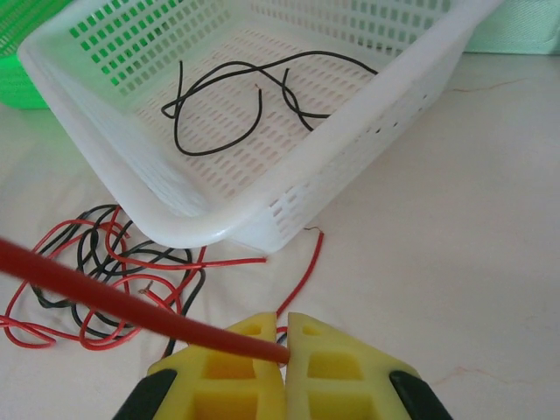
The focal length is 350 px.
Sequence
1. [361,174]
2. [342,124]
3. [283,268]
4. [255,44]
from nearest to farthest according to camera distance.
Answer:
[342,124]
[283,268]
[361,174]
[255,44]

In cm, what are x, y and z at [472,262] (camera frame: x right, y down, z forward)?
(11.3, 3.1, 20.0)

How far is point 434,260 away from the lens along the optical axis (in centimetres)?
20.7

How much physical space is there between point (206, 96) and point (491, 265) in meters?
0.296

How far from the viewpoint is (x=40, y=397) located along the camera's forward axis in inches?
9.23

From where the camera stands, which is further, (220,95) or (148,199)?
(220,95)

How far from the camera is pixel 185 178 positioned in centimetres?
29.5

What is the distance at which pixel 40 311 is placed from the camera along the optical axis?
275 mm

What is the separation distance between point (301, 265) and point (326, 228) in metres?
0.032

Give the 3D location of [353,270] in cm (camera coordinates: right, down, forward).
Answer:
(4.8, 3.9, 21.8)

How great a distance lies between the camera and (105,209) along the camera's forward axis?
0.319 meters

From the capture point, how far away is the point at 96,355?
0.239 meters

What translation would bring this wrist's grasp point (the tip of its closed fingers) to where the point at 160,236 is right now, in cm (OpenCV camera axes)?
(-5.0, -2.3, 4.7)

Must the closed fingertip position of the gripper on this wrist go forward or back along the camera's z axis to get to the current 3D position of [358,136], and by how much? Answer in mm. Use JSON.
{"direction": "forward", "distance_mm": 52}

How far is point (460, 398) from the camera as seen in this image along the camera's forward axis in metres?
0.168

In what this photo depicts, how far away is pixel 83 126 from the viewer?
208mm

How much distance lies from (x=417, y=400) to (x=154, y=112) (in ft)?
1.232

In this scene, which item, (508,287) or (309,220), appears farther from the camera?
(309,220)

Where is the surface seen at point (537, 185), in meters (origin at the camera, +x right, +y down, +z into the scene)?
(0.162, -0.016, 0.213)

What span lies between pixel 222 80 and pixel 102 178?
228mm

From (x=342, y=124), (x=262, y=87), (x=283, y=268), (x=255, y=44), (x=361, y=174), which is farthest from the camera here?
(x=255, y=44)

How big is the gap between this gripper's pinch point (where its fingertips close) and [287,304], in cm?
12.8

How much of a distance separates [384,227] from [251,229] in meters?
0.099

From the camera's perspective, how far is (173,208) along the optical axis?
0.162 meters

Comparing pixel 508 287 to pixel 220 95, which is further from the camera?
pixel 220 95

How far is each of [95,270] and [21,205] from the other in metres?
0.171

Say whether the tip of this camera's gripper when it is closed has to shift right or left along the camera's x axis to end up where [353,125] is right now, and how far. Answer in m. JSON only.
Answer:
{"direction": "right", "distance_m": 0.030}
